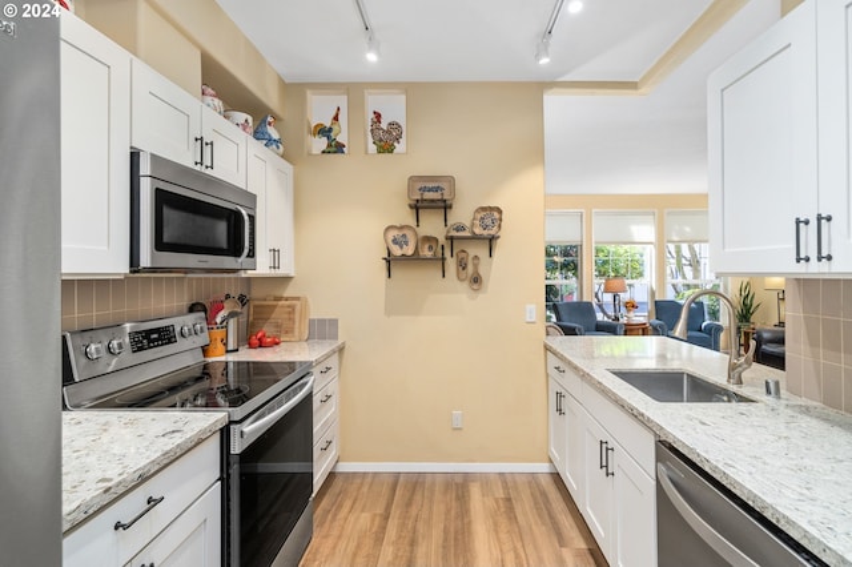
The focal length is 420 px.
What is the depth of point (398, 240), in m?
2.877
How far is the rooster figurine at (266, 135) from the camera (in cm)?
264.1
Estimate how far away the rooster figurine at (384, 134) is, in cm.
295.1
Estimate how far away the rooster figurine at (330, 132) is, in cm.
296.9
